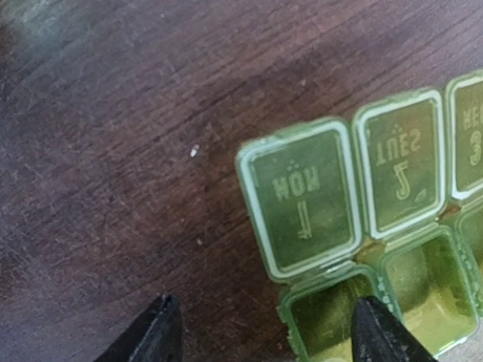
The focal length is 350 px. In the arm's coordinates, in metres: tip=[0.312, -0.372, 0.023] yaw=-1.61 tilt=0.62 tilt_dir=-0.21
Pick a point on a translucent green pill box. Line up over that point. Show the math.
Translucent green pill box: at (386, 206)
Going straight down, the gripper lands at: (263, 303)
Offset right in the picture ≈ 0.031 m
Offset up in the picture ≈ 0.032 m
Picture right, in the arm's axes = (cos(yaw), sin(yaw)) = (cos(-1.61), sin(-1.61)) = (-0.039, -0.999)
Picture up, in the arm's axes = (-sin(yaw), cos(yaw)) = (0.999, -0.039)
Move = offset right · picture right + offset up · picture up = 0.031 · (-0.039, -0.999) + 0.032 · (0.999, -0.039) = (0.031, -0.032) m
Target = tip + move = (0.312, -0.372) + (0.031, -0.032) = (0.343, -0.404) m
Length of the move = √(0.031² + (-0.032)²) = 0.045 m
Lined up before the move (within 0.02 m)? 0.045 ≥ 0.02, so no
